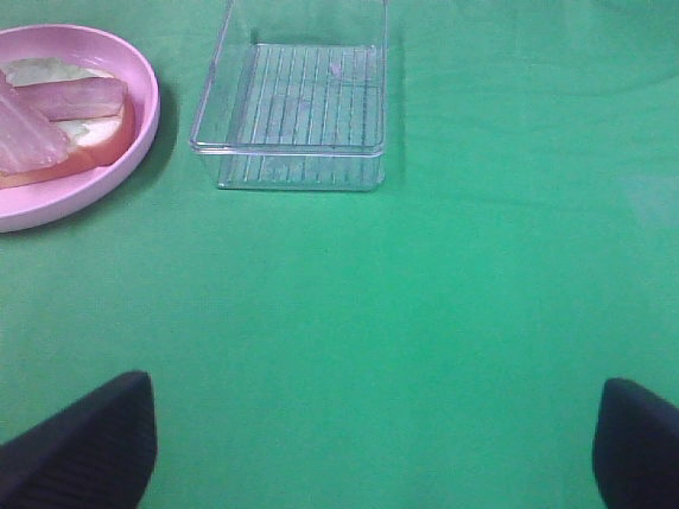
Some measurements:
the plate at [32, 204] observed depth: 41.4 cm.
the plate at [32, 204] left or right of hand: Left.
